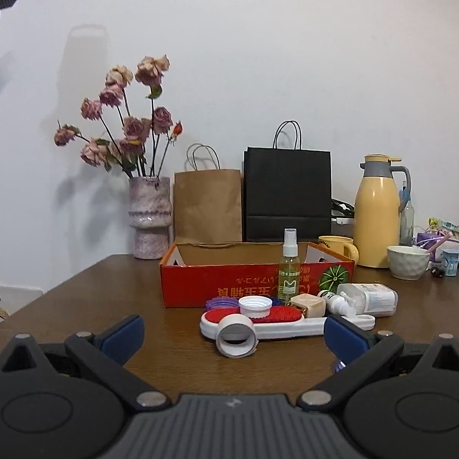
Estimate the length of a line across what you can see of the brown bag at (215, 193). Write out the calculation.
Actual size ≈ 20.8 cm
Edge pixels: (174, 194), (240, 193)
Size in the image = √((240 - 174)² + (194 - 193)²) = 66 px
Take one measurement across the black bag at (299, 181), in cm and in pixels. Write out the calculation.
Actual size ≈ 25.9 cm
Edge pixels: (243, 181), (331, 181)
Size in the image = 331 - 243 = 88 px
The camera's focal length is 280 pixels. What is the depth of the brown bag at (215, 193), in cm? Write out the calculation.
Distance from the camera = focal length · actual size / size in the image = 280 · 20.8 / 66 = 88.2 cm
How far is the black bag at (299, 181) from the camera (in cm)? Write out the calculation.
Distance from the camera = focal length · actual size / size in the image = 280 · 25.9 / 88 = 82.4 cm
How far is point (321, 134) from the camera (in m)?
0.870
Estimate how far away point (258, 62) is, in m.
0.818
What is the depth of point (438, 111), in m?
0.866
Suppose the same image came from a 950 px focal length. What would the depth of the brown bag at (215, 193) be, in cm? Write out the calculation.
Distance from the camera = focal length · actual size / size in the image = 950 · 20.8 / 66 = 299.4 cm
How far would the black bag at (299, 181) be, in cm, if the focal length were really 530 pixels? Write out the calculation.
Distance from the camera = focal length · actual size / size in the image = 530 · 25.9 / 88 = 156.0 cm
